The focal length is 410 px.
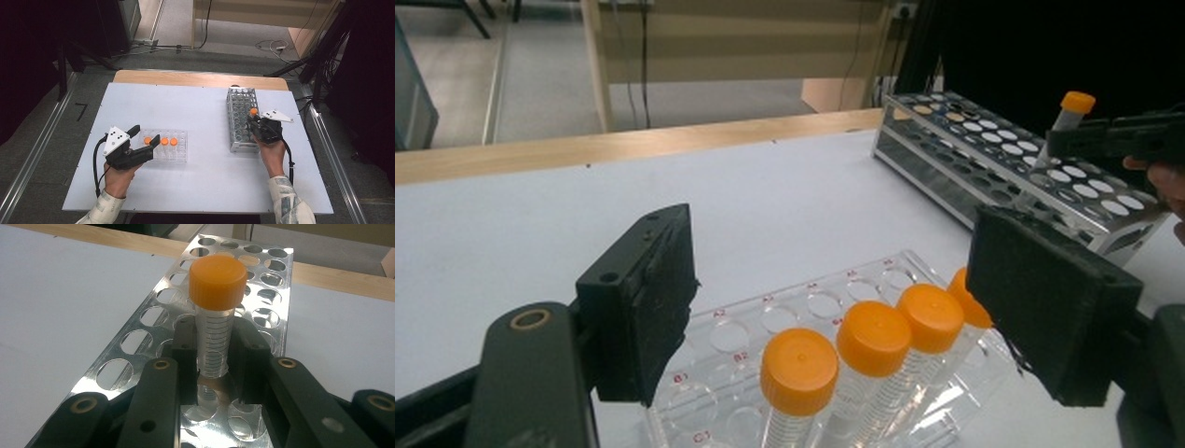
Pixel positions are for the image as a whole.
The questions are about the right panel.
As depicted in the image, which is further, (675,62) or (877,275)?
(675,62)

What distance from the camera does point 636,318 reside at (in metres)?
0.07

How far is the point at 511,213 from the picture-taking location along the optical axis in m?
0.32

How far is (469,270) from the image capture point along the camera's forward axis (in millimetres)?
267

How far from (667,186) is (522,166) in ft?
0.51

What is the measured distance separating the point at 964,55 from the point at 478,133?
79.00 inches

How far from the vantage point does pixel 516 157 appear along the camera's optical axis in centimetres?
41.3

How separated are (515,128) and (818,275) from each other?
6.698ft

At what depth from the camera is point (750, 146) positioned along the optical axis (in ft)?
1.50

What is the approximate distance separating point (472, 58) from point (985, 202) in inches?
121.65

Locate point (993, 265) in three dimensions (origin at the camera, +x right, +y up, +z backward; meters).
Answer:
(0.046, -0.010, -0.092)

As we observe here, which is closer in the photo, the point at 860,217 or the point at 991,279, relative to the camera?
the point at 991,279

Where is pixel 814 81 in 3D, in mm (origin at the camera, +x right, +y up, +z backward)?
(147, 828, -2348)

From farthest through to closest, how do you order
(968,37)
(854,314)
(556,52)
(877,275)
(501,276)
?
1. (556,52)
2. (968,37)
3. (501,276)
4. (877,275)
5. (854,314)

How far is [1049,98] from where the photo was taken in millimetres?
1128

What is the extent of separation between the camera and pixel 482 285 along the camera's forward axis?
0.26m

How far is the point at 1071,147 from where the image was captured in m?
0.33

